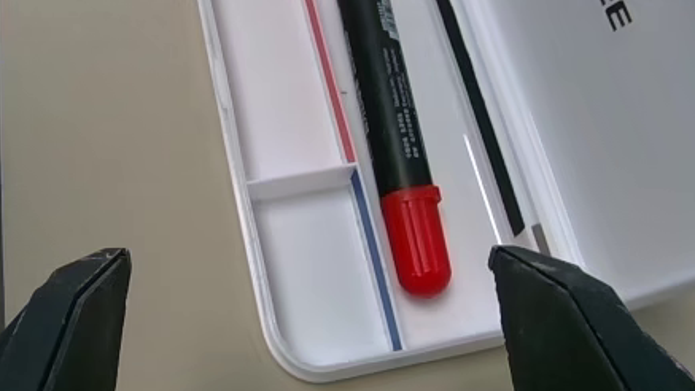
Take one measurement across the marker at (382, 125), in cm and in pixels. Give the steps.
Physical span ≈ 1.7 cm
Edge pixels: (364, 130), (417, 118)
Span in pixels = √((417 - 364)² + (130 - 118)²) = 54 px
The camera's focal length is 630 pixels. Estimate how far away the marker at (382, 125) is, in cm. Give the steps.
Distance from the camera = focal length × physical span / span in pixels = 630 × 1.7 / 54 = 19.8 cm
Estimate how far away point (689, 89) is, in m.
0.15
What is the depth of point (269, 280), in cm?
19.9
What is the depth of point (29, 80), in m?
0.23
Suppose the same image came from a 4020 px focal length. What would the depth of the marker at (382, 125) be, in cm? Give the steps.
Distance from the camera = focal length × physical span / span in pixels = 4020 × 1.7 / 54 = 126.6 cm
